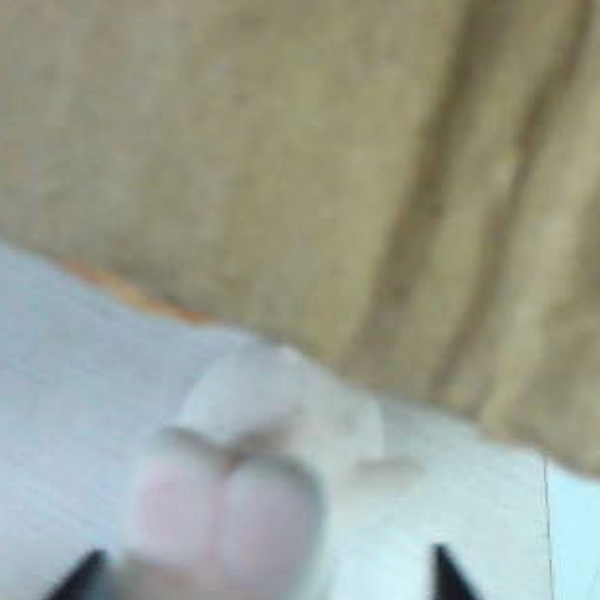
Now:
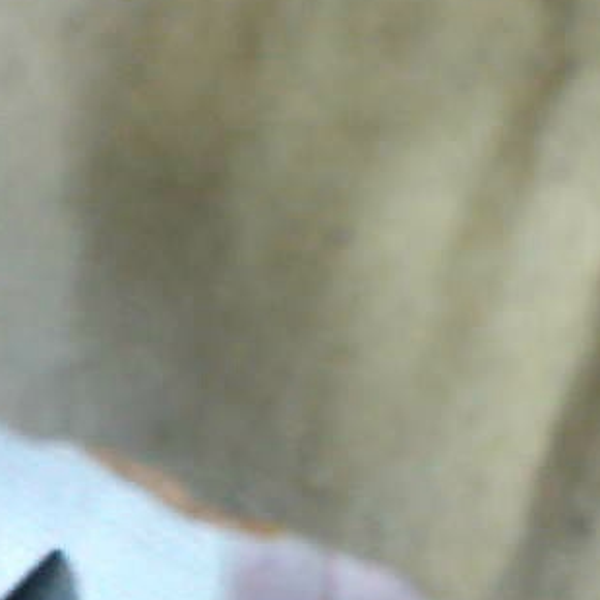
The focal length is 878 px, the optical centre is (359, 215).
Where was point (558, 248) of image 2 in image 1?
[389, 107]
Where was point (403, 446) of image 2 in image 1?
[287, 246]
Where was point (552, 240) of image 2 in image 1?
[385, 101]
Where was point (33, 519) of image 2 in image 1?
[19, 432]
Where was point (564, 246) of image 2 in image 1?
[393, 105]
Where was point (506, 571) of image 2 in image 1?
[355, 328]
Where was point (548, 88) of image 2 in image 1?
out of view
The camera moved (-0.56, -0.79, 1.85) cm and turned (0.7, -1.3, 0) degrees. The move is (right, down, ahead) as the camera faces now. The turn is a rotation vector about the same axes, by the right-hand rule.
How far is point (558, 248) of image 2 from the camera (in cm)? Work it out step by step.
Same point in image 1: (389, 107)
Lens distortion: small
With the camera's turn undone = (389, 107) rotated by (-0.7, 1.3, 0) degrees = (409, 118)
Parallax in x = 409 - 558 = -149 px
Pixels from centre = 409 - 359 = 50 px
Depth = (focal length · move right - pixels from centre · move ahead) / parallax = (878 · (-0.56) - 50 · 1.85) / (-149) = (-491.68 - 92.5) / (-149) = -584.18 / (-149) = 3.9 cm
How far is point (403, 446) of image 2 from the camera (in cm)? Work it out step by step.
Same point in image 1: (287, 246)
Lens distortion: small
With the camera's turn undone = (287, 246) rotated by (-0.7, 1.3, 0) degrees = (307, 257)
Parallax in y = 257 - 446 = -189 px
Pixels from centre = 257 - 215 = 42 px
Depth = (focal length · move down - pixels from centre · move ahead) / parallax = (878 · (-0.79) - 42 · 1.85) / (-189) = (-693.62 - 77.7) / (-189) = -771.32 / (-189) = 4.1 cm
